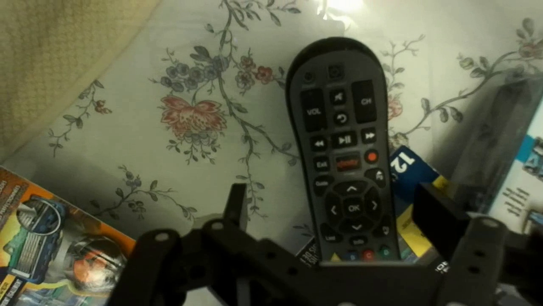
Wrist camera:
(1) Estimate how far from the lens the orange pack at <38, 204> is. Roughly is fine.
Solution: 18 centimeters from the camera.
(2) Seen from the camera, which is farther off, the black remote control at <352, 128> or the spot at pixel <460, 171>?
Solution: The spot at pixel <460, 171> is deeper.
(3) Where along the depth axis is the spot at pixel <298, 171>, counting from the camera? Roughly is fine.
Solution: Roughly 20 centimeters from the viewpoint.
